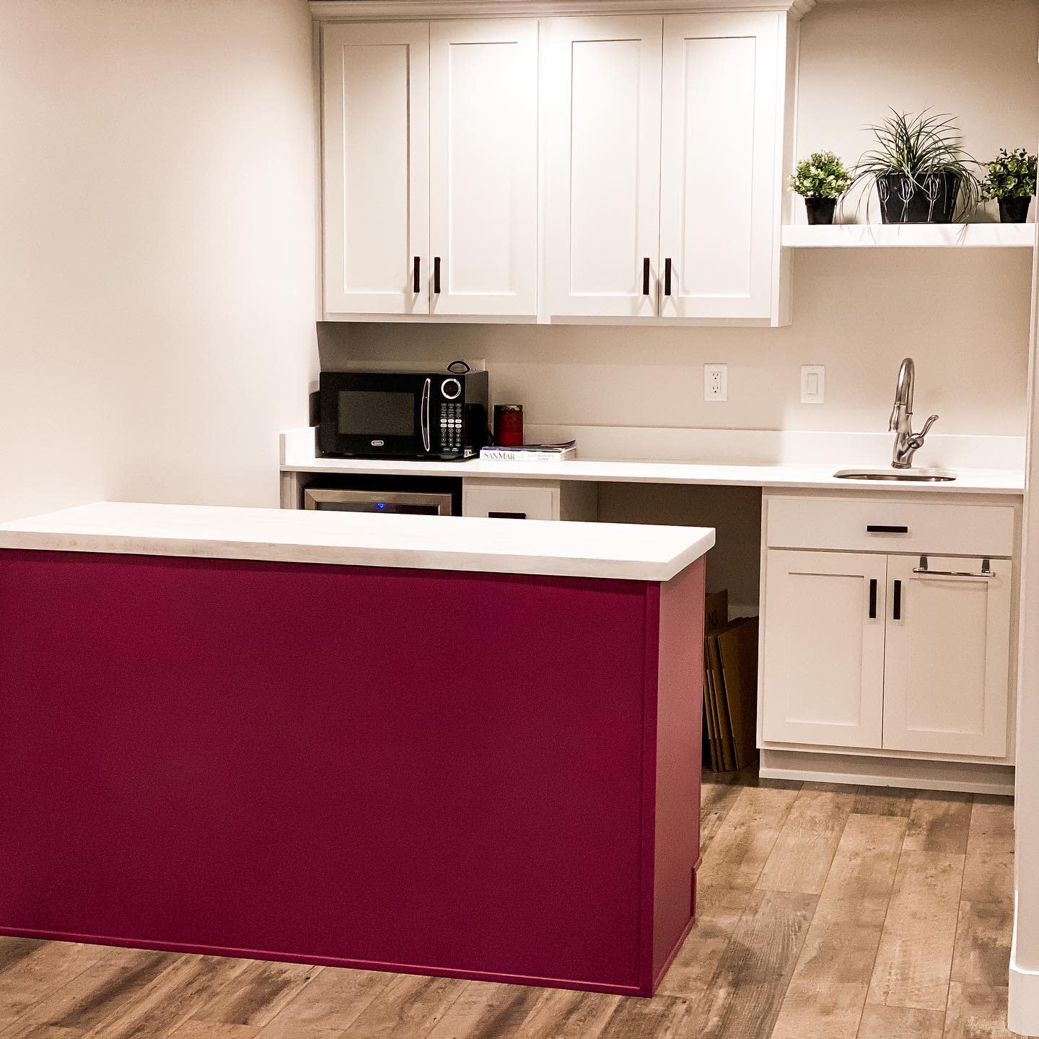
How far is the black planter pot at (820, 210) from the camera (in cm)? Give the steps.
Edge pixels: (804, 203), (837, 203)
Real size: about 9.4 cm
Apparent size = 837 - 804 = 33 px
Focal length: about 1450 px
Distance from the camera = focal length * real size / apparent size = 1450 * 9.4 / 33 = 413.0 cm
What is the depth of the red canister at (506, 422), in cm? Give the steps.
Edge pixels: (508, 404), (508, 446)
Real size: about 13.3 cm
Apparent size = 446 - 404 = 42 px
Distance from the camera = focal length * real size / apparent size = 1450 * 13.3 / 42 = 459.2 cm
